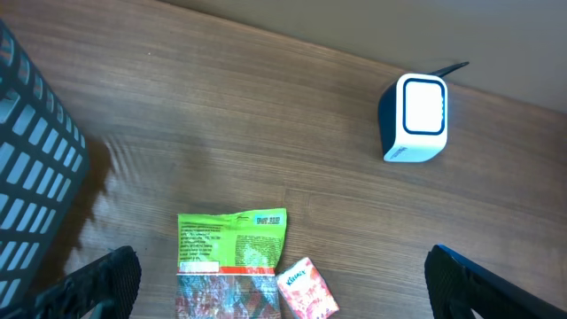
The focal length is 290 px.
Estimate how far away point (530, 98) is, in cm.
57.2
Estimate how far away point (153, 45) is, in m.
0.468
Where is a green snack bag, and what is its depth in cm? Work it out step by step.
Pixel: (231, 244)
Opposite edges: (178, 263), (276, 263)
Span in the image = 276 − 178 = 98 px
Actual span ≈ 12.0 cm
Depth = focal length × actual span ÷ span in the image = 290 × 12.0 ÷ 98 = 35.5 cm
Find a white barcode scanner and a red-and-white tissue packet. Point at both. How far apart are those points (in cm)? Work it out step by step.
White barcode scanner: pixel (412, 106), depth ≈ 42.7 cm
Red-and-white tissue packet: pixel (302, 284), depth ≈ 35.5 cm
Offset across the image ≈ 28.9 cm
Depth offset = 42.7 − 35.5 = 7.2 cm
Straight-line distance = √(offset across the image² + depth offset²) = √(28.9² + 7.2²) = 29.8 cm
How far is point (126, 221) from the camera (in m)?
0.373
